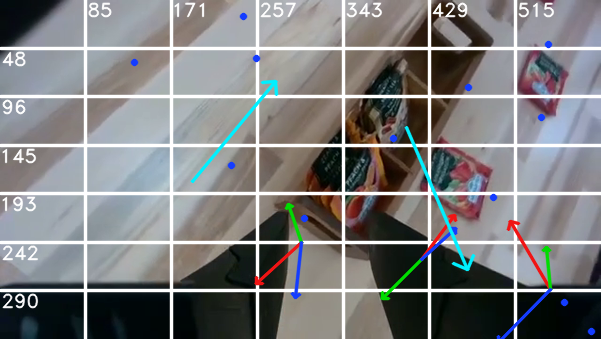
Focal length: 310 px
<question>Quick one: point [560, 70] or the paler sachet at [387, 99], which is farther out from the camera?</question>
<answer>point [560, 70]</answer>
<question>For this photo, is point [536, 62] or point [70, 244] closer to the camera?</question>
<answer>point [70, 244]</answer>
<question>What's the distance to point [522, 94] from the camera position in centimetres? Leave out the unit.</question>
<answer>37.5</answer>
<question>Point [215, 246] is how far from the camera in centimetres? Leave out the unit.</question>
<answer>24.6</answer>
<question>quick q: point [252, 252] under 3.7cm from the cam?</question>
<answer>No.</answer>
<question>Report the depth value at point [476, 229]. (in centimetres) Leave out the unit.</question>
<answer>32.0</answer>
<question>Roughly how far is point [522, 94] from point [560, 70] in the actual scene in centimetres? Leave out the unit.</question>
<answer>8.0</answer>
